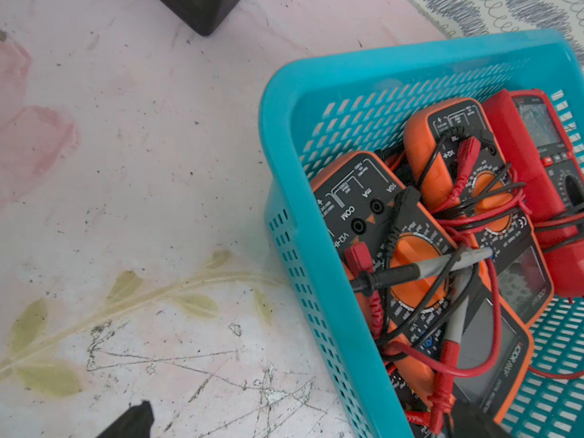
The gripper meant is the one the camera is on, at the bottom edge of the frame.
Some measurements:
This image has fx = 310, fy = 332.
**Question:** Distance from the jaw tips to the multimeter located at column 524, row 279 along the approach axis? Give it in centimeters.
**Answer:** 14.6 cm

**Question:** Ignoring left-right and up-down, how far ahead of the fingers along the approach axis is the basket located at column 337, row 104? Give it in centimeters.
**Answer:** 11.3 cm

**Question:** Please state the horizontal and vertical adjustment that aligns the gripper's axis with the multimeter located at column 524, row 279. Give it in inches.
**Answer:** right 6.9 in, then down 1.8 in

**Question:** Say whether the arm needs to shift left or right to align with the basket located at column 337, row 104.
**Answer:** right

